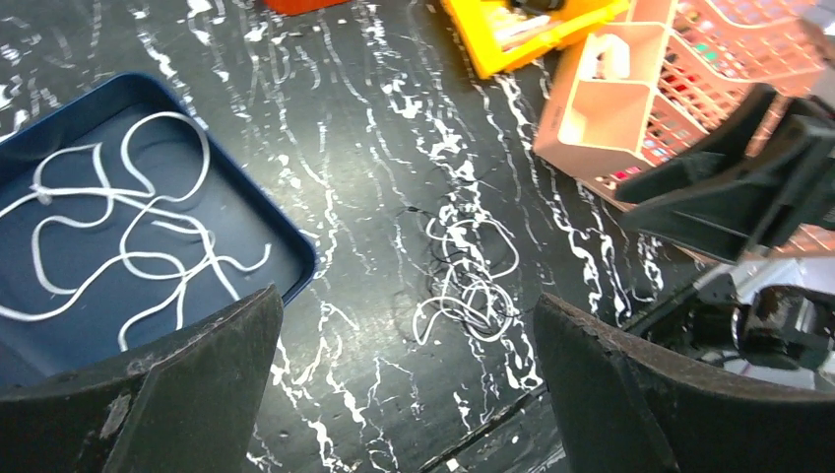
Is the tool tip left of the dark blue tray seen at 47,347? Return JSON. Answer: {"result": false}
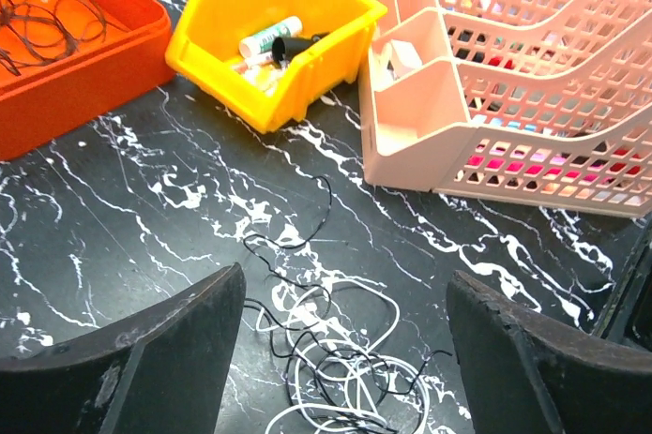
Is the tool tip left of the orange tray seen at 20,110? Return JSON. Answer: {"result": false}
